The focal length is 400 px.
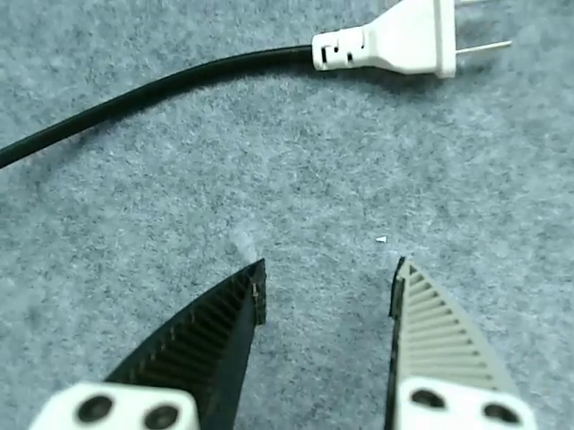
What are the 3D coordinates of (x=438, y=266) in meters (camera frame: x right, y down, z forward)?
(0.049, 0.016, 0.131)

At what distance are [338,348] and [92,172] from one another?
10.6 cm

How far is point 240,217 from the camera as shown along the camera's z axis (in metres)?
0.137

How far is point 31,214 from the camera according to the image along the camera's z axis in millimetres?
149

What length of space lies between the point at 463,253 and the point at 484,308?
0.066 feet

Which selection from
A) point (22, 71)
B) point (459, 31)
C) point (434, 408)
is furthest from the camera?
point (22, 71)

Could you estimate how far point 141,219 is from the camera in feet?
0.470

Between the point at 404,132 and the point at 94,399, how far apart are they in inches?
4.11

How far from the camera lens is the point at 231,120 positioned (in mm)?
131

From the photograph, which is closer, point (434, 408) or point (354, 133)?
point (434, 408)

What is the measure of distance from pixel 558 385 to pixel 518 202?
6.5cm

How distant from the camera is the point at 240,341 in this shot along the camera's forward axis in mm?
106

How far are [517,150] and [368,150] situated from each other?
43 mm

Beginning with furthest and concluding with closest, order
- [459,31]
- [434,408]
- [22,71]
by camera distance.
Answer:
[22,71] → [459,31] → [434,408]

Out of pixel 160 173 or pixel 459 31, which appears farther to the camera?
pixel 160 173

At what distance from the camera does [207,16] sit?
125mm

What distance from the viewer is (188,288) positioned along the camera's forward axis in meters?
0.147

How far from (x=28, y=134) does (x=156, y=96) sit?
0.050 meters

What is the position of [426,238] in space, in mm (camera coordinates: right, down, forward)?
(45, 7, 129)

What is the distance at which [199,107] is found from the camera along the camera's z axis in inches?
5.17

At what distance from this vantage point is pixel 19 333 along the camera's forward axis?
162 mm

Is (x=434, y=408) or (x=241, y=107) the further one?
(x=241, y=107)

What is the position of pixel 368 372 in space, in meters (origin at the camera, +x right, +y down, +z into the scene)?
(0.029, 0.055, 0.143)
